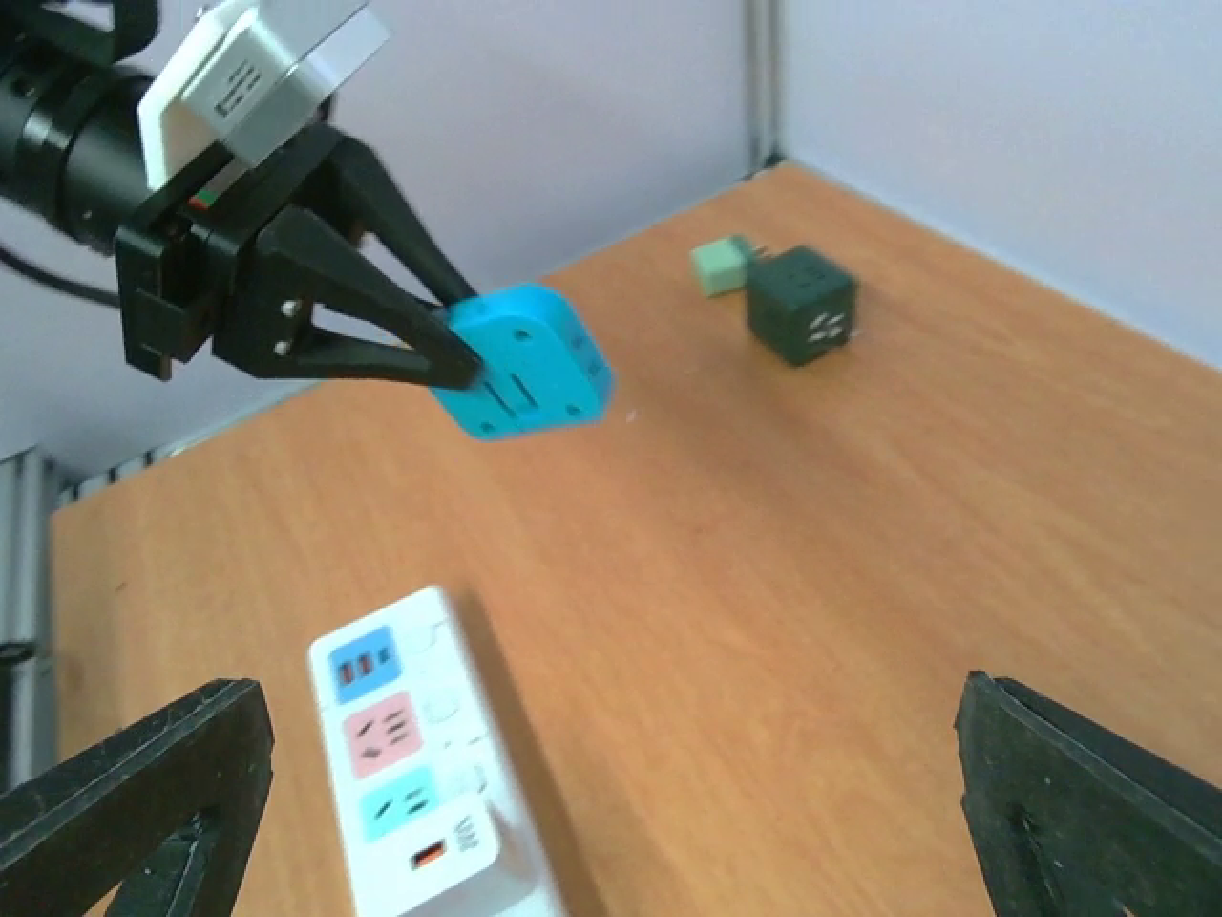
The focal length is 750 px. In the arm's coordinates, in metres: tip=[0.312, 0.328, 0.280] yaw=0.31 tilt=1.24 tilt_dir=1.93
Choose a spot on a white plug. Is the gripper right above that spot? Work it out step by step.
White plug: at (440, 835)
Going straight down, the gripper lands: below the image
Offset right in the image: about -0.090 m
Offset up in the image: about 0.050 m
Image right, in the arm's axes = (cos(yaw), sin(yaw)) = (cos(0.31), sin(0.31)) = (0.952, 0.305)
Image up, in the arm's axes = (-sin(yaw), cos(yaw)) = (-0.305, 0.952)
Move = offset right * image right + offset up * image up = -0.090 * (0.952, 0.305) + 0.050 * (-0.305, 0.952) = (-0.101, 0.020) m
Goal = tip + move = (0.312, 0.328) + (-0.101, 0.020) = (0.211, 0.348) m
Distance to move = sqrt((-0.101)^2 + 0.020^2) = 0.103 m
Lined up (within 0.02 m)? 0.103 >= 0.02, so no
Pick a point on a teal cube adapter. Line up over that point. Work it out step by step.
Teal cube adapter: at (545, 381)
Going straight down, the gripper lands: below the image
Offset right in the image: about -0.033 m
Offset up in the image: about 0.156 m
Image right, in the arm's axes = (cos(yaw), sin(yaw)) = (cos(0.31), sin(0.31)) = (0.952, 0.305)
Image up, in the arm's axes = (-sin(yaw), cos(yaw)) = (-0.305, 0.952)
Move = offset right * image right + offset up * image up = -0.033 * (0.952, 0.305) + 0.156 * (-0.305, 0.952) = (-0.079, 0.138) m
Goal = tip + move = (0.312, 0.328) + (-0.079, 0.138) = (0.233, 0.466) m
Distance to move = sqrt((-0.079)^2 + 0.138^2) = 0.159 m
Lined up already (within 0.02 m)? 0.159 >= 0.02, so no
